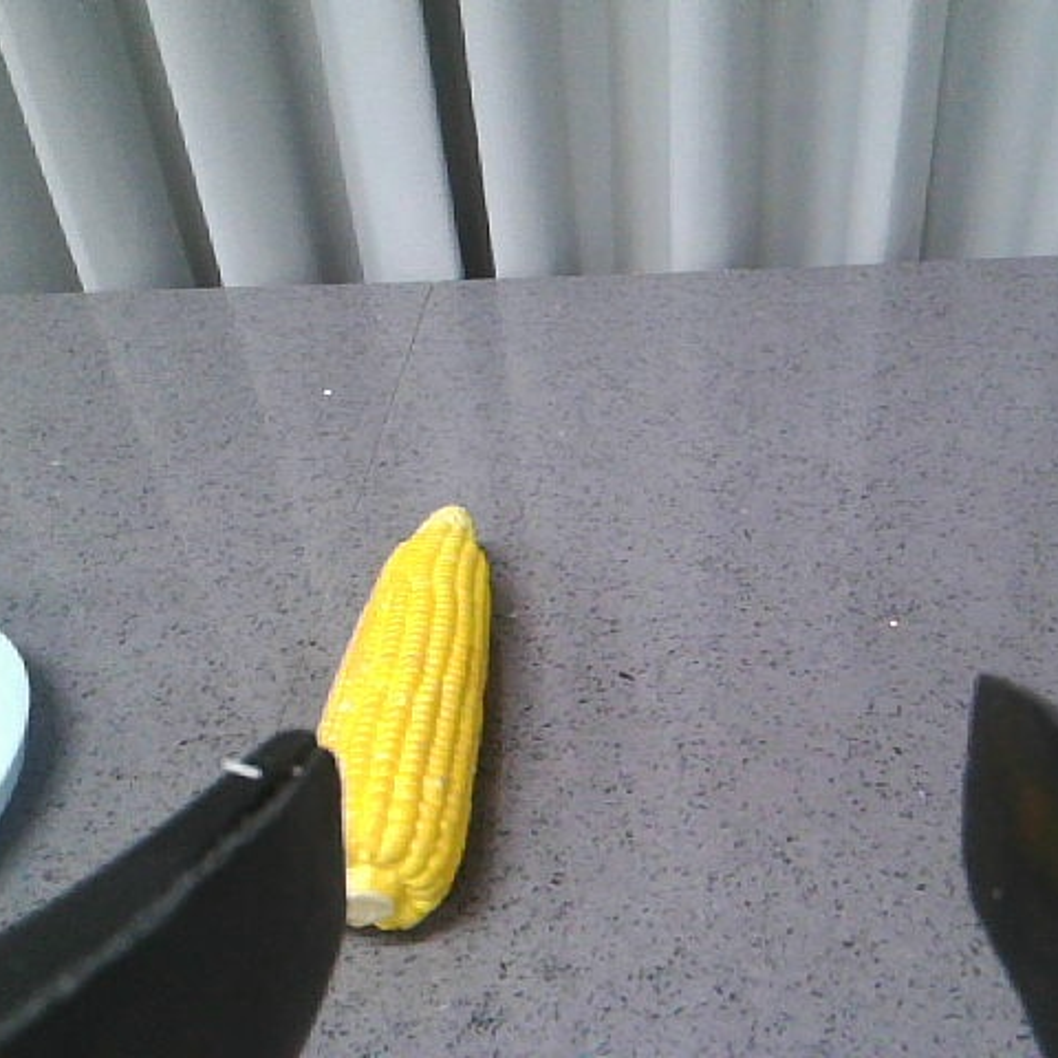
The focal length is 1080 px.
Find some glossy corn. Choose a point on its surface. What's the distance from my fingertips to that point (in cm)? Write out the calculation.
Where the fingertips would meet: pixel (666, 801), depth ≈ 11.7 cm
Glossy corn: pixel (404, 715), depth ≈ 32.9 cm
Forward = object depth − fingertip depth = 32.9 − 11.7 = 21.2 cm
Right of the fingertips ≈ -7.4 cm
Down from the fingertips ≈ 3.2 cm
Straight-line distance = √(forward² + right² + down²) = √(21.2² + (-7.4)² + 3.2²) = 22.7 cm
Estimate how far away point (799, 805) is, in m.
0.353
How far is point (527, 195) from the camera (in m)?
0.682
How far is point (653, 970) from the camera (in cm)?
30.9
